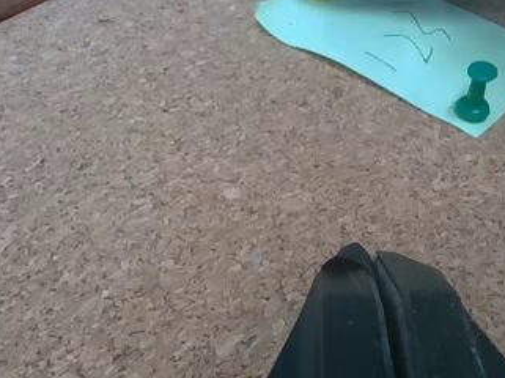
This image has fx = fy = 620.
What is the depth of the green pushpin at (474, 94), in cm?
14.8
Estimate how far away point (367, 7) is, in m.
0.186
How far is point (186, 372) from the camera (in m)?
0.099
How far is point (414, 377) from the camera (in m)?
0.068
